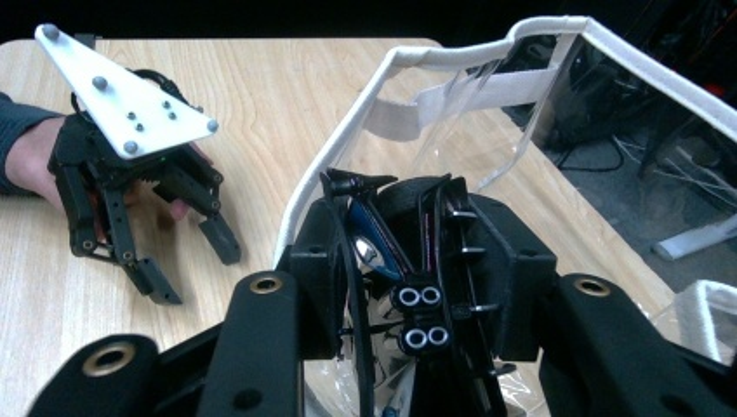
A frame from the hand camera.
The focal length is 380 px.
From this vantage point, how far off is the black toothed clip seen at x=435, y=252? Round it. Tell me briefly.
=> The depth is 9 cm.
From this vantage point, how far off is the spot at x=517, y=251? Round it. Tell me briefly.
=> The depth is 8 cm.
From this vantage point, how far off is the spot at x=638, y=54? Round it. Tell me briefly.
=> The depth is 23 cm.
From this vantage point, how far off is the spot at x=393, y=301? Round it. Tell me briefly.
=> The depth is 8 cm.
